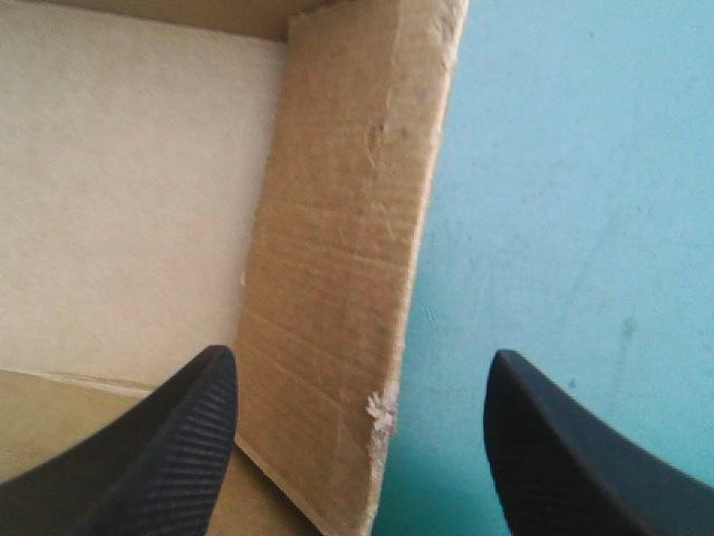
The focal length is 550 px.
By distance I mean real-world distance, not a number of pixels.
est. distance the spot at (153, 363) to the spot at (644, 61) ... 27.2 cm
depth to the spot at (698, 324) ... 26.6 cm
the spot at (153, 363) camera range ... 25.3 cm
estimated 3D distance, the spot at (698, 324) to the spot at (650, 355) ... 2.8 cm
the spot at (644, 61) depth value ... 26.9 cm
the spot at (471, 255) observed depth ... 26.6 cm
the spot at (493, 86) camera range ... 26.8 cm
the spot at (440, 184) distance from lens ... 26.7 cm
